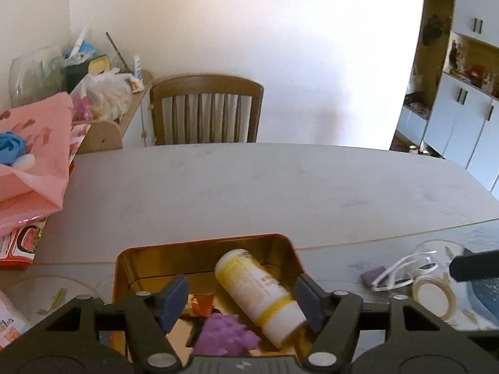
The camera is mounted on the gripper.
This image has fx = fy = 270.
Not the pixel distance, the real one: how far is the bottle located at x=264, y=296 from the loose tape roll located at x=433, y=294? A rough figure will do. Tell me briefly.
24 centimeters or so.
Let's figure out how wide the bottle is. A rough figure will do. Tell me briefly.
Close to 4 centimeters.
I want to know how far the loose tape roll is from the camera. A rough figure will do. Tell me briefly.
28 centimeters, roughly.
